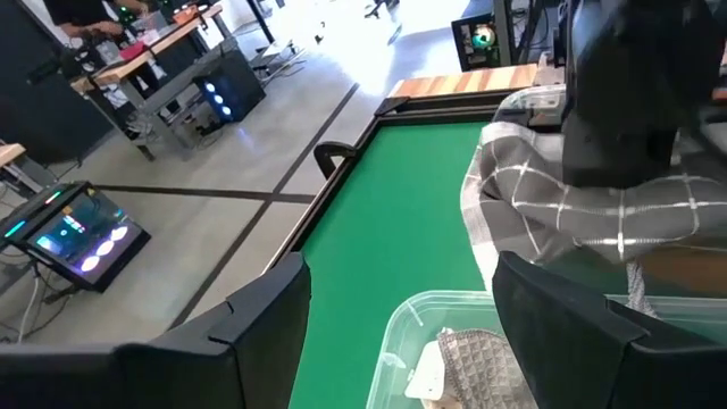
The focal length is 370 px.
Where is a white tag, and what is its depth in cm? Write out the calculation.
Location: (425, 387)
Opposite edges: (416, 367), (444, 379)
Size in the image = sqrt((444 - 416)**2 + (379 - 367)**2) = 30 px
Actual size ~ 2.0 cm
Depth = focal length * actual size / size in the image = 370 * 2.0 / 30 = 24.7 cm
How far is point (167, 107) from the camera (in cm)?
333.5
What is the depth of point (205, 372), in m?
0.050
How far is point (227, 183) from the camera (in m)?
2.629
